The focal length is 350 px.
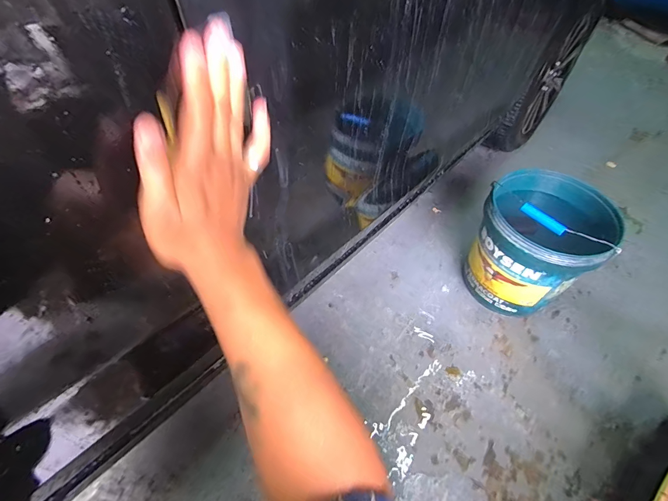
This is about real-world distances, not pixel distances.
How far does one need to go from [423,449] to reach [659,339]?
78.5 centimetres

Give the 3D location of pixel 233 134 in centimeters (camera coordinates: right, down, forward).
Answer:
(-8.5, -9.8, 29.7)

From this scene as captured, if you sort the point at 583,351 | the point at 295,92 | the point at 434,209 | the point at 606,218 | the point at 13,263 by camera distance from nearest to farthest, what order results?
the point at 13,263 < the point at 295,92 < the point at 606,218 < the point at 583,351 < the point at 434,209

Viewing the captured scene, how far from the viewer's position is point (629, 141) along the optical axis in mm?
1712

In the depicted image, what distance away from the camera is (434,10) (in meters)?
0.479

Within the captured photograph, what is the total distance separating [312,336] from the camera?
982 mm

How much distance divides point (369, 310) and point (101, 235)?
0.845 meters

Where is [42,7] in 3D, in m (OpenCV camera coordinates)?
(-0.159, -0.133, 0.192)

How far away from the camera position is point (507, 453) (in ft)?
2.649

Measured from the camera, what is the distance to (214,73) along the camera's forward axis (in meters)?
0.269

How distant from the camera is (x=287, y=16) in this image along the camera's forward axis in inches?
12.20

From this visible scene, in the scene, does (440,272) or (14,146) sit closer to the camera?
(14,146)

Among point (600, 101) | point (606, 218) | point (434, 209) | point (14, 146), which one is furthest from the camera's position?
point (600, 101)

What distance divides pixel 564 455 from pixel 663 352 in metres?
0.481

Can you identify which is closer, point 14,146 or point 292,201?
point 14,146

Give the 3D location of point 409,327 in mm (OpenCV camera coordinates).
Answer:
(217, 222, 1010)

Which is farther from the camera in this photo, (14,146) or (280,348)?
(280,348)

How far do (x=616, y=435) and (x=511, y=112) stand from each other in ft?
3.372

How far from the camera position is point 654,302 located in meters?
1.063

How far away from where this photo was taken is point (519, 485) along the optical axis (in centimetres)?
76.2

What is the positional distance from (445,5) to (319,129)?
277mm

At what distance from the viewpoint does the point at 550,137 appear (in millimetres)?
1763

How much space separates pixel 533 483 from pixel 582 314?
1.735 feet
